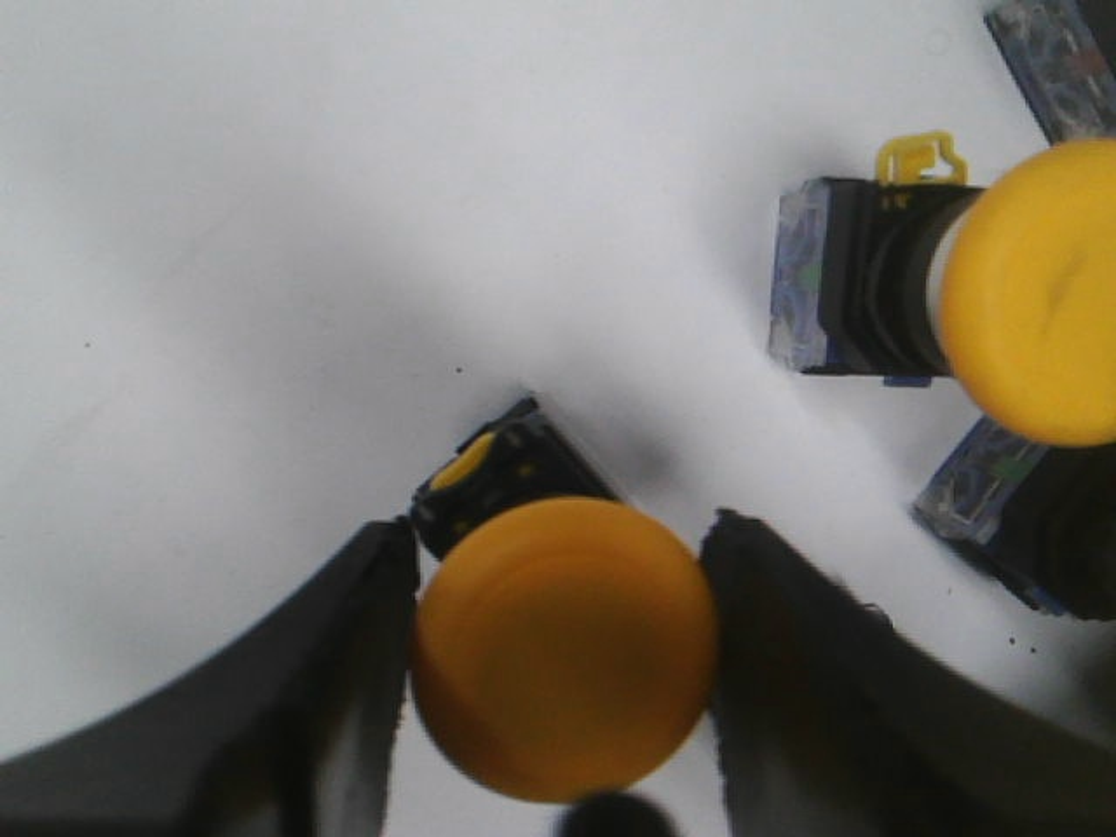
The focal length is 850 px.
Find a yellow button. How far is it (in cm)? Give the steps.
Pixel: (564, 663)
Edges: (564, 499), (564, 801)
Apparent span = 801 - 499 = 302 px
Physical span ≈ 3.6 cm
Depth = focal length * physical span / apparent span = 850 * 3.6 / 302 = 10.1 cm
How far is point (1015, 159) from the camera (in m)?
0.180
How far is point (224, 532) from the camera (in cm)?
17.1
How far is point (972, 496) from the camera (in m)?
0.174
